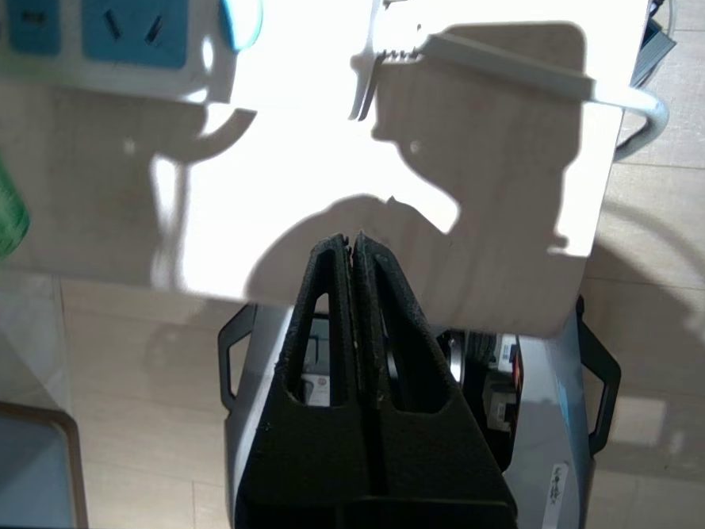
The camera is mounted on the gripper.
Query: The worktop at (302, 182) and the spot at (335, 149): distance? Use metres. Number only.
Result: 0.02
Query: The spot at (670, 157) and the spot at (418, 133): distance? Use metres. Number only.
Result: 0.89
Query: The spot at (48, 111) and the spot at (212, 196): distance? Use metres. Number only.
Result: 0.07
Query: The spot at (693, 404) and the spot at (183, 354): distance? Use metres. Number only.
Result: 1.05
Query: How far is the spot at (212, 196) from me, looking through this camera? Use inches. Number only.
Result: 8
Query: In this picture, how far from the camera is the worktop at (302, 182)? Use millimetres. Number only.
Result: 205
